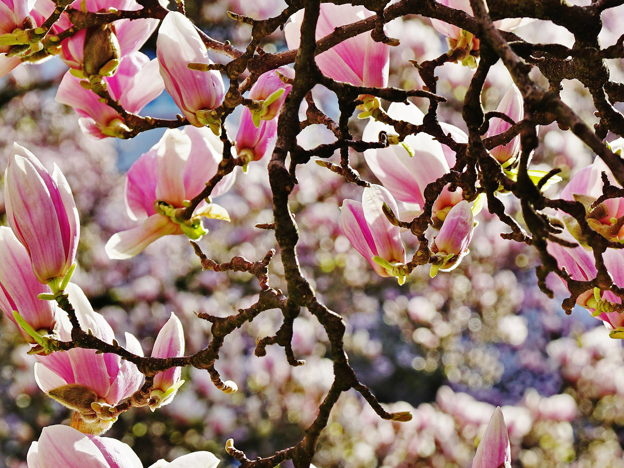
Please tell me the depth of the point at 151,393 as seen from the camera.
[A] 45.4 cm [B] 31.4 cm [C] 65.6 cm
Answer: [C]
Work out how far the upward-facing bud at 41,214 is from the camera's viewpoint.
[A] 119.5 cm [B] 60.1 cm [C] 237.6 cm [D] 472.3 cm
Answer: [B]
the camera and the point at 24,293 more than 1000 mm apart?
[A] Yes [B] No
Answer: [B]
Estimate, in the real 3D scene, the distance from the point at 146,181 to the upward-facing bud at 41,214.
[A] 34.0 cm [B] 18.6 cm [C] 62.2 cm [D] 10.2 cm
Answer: [D]
